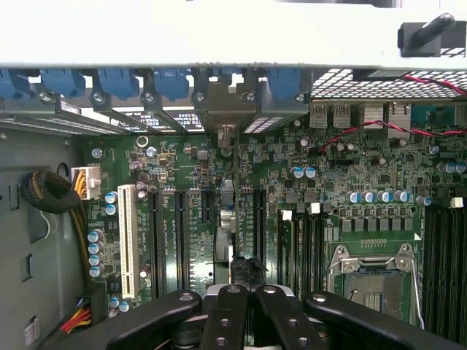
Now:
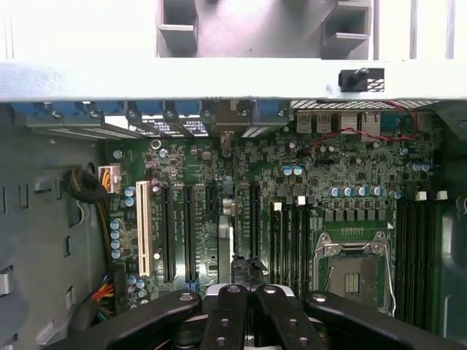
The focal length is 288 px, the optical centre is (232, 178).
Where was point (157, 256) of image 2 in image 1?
[143, 274]
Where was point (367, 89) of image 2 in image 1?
[439, 53]
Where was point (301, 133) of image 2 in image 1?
[315, 128]
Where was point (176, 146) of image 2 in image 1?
[167, 143]
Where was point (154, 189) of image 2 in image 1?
[140, 195]
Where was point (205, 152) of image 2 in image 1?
[201, 151]
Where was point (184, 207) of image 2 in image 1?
[176, 215]
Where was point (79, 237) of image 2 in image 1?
[46, 254]
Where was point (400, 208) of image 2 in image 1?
[430, 217]
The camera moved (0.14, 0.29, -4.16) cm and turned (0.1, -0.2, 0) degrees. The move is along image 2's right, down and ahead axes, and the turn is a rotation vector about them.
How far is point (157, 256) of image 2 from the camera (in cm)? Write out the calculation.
In image 1: (143, 274)
Lens distortion: small
Without the rotation = (143, 274) rotated by (-0.1, 0.2, 0) degrees = (144, 274)
Disparity in y = 274 - 256 = 18 px
Pixels from centre = 274 - 178 = 96 px
Depth = (focal length × move down - pixels from centre × move ahead) / disparity = (288 × 0.29 - 96 × (-4.16)) / 18 = (83.52 - (-399.36)) / 18 = 482.88 / 18 = 26.8 cm
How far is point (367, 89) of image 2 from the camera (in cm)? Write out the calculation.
In image 1: (439, 53)
Lens distortion: small
Without the rotation = (439, 53) rotated by (-0.1, 0.2, 0) degrees = (440, 53)
Disparity in x = 440 - 367 = 73 px
Pixels from centre = 440 - 232 = 208 px
Depth = (focal length × move right - pixels from centre × move ahead) / disparity = (288 × 0.14 - 208 × (-4.16)) / 73 = (40.32 - (-865.28)) / 73 = 905.6 / 73 = 12.4 cm
